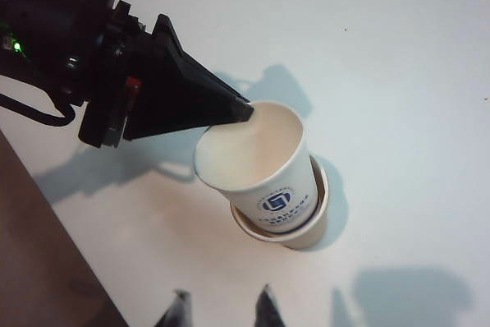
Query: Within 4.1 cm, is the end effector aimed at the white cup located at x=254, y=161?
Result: no
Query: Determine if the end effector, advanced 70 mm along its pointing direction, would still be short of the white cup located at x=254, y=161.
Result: yes
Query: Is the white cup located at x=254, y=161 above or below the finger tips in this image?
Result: above
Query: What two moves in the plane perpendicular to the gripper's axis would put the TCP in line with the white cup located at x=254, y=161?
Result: right by 0.2 cm / down by 6.1 cm
